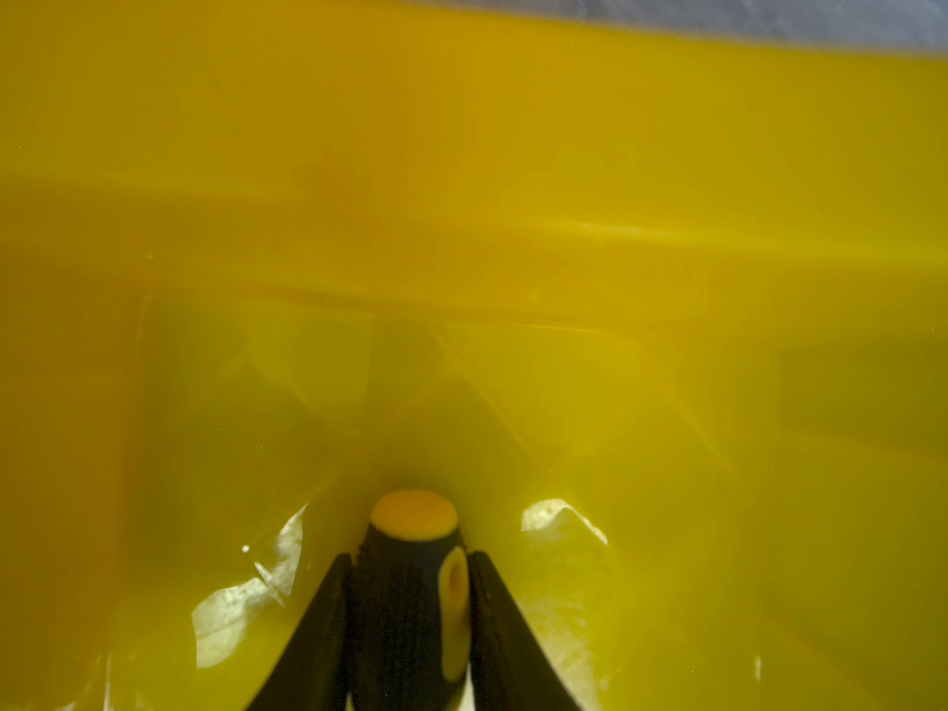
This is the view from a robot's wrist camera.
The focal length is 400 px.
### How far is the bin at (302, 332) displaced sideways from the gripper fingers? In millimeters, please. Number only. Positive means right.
-27

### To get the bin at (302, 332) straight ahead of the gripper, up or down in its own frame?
up

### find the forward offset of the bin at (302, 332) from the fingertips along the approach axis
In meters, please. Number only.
0.027

